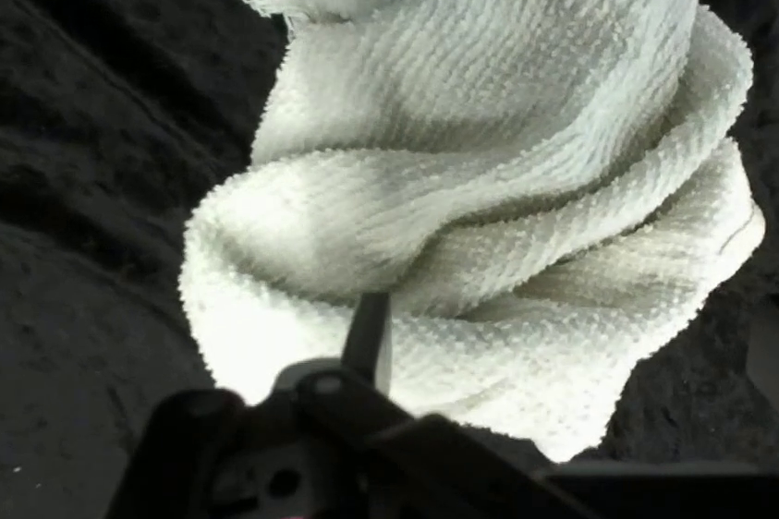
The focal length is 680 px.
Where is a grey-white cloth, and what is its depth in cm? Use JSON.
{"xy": [480, 127], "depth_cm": 20.3}
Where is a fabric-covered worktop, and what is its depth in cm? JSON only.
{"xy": [38, 127], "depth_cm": 24.7}
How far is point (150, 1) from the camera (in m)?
0.235
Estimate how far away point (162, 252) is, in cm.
27.0
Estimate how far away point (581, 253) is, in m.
0.220
